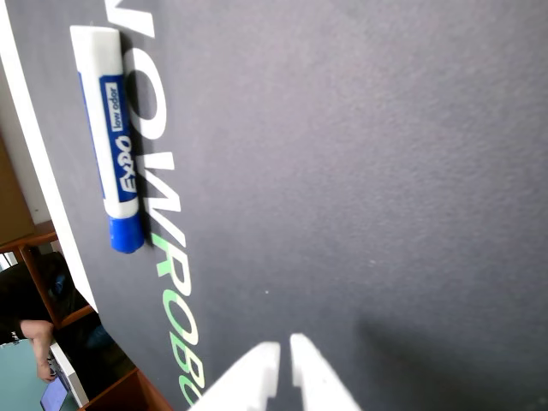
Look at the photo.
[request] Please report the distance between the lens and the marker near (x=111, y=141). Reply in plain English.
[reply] Close to 5.6 in.
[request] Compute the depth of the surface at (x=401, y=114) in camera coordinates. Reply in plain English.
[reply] I'd say 2.6 in.
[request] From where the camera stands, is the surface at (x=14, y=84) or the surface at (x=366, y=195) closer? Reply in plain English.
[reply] The surface at (x=366, y=195) sits closer.
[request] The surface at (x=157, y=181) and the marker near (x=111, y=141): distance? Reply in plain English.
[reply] My estimate is 1.1 in.
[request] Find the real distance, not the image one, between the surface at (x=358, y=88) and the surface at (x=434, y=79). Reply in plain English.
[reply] The distance is about 0.7 in.
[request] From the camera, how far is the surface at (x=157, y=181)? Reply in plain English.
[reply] The depth is 6.0 in.
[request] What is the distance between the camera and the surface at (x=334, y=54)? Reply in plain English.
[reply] Looks like 2.9 in.
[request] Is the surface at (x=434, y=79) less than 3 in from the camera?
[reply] yes
